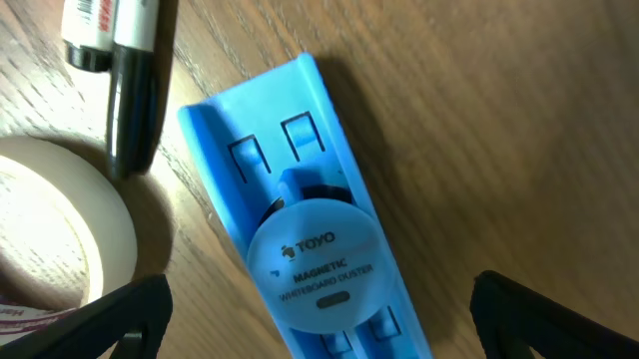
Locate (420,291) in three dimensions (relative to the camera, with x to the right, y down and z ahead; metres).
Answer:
(0.048, 0.052, 0.148)

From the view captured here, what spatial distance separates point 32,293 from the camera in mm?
152

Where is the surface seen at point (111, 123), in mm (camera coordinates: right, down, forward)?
(-77, -21, 121)

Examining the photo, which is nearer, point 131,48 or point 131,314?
point 131,314

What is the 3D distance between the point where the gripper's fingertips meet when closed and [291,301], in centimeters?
2.7

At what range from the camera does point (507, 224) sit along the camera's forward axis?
5.50 inches

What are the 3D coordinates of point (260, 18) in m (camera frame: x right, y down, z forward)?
(-0.021, -0.060, 0.120)

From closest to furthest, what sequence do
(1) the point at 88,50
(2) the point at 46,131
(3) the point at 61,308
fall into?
(1) the point at 88,50 < (2) the point at 46,131 < (3) the point at 61,308

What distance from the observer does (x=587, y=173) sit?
0.439 ft

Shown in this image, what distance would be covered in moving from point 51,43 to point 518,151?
0.189m

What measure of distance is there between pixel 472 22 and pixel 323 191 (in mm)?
84

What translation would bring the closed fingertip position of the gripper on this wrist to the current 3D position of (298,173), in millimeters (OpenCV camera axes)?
(-7, -37, 30)

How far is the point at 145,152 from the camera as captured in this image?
0.132 m

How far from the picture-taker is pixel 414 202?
138 mm

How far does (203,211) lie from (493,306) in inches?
4.41

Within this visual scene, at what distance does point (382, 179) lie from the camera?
0.444 feet

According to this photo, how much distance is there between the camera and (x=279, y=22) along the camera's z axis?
0.395 feet

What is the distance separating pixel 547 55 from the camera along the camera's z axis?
0.122 metres

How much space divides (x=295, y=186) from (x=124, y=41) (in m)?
0.078

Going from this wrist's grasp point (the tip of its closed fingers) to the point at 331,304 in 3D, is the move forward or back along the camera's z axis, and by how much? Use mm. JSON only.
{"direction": "forward", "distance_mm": 23}

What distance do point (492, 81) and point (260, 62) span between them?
3.56 inches

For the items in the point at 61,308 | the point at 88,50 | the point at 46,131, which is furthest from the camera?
the point at 61,308

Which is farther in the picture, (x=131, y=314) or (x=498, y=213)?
(x=498, y=213)

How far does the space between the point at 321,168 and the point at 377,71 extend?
0.141ft

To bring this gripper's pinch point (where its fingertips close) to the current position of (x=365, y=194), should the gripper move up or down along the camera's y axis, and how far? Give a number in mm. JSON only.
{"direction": "up", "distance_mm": 29}

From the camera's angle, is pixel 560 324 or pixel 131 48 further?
pixel 131 48

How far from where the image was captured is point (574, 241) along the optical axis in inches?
5.58
